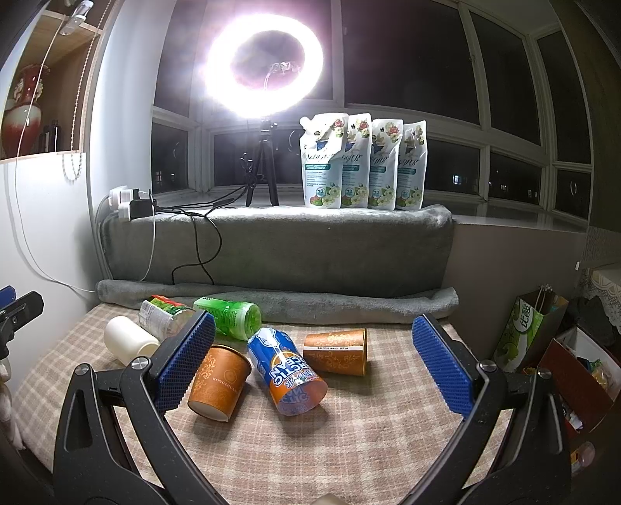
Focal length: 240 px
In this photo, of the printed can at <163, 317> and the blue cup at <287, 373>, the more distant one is the printed can.
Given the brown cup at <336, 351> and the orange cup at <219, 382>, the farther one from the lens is the brown cup.
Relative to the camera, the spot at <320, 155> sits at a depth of 19.7 inches.
